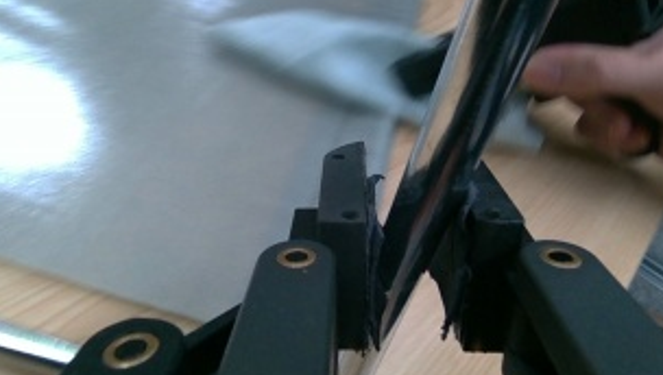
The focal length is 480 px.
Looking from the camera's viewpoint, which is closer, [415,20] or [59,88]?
[59,88]

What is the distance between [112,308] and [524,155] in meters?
0.23

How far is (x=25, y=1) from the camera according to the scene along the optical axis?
0.29 m

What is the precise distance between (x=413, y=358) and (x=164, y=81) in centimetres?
18.9

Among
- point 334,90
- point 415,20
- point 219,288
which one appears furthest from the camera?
point 415,20

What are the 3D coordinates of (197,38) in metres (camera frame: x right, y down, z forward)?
(-0.084, -0.093, 0.297)

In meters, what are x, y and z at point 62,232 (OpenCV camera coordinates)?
(-0.098, 0.016, 0.176)

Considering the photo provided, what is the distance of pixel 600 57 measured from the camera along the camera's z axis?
0.691 ft

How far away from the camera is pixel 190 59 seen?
27.7 centimetres

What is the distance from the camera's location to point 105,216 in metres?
0.18

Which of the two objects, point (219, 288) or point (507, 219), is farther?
point (219, 288)

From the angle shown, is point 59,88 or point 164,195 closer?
point 164,195

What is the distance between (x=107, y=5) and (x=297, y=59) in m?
0.13

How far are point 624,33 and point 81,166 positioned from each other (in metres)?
0.24

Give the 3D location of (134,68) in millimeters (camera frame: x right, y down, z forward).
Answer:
(-106, -64, 259)

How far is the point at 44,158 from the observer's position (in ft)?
0.66

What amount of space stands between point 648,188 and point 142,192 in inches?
11.07

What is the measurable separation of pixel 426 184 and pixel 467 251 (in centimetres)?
1.4

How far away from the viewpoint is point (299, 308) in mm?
64

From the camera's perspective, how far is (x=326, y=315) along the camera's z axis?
2.45 inches

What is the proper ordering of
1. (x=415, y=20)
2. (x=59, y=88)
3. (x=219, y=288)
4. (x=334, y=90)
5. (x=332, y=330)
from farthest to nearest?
(x=415, y=20) > (x=334, y=90) > (x=59, y=88) > (x=219, y=288) > (x=332, y=330)

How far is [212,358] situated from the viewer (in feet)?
0.23

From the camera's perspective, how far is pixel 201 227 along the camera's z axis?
19.0 centimetres
